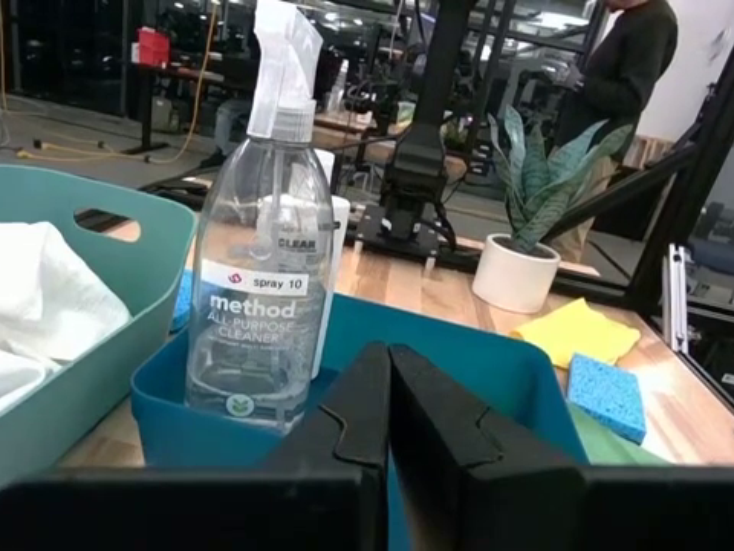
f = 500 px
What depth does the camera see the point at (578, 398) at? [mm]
443 mm
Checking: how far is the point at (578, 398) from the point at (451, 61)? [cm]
42.8 cm
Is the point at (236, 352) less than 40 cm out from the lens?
Yes
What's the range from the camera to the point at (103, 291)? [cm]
35.5 cm
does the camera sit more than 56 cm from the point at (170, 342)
No
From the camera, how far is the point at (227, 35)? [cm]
378.5 cm
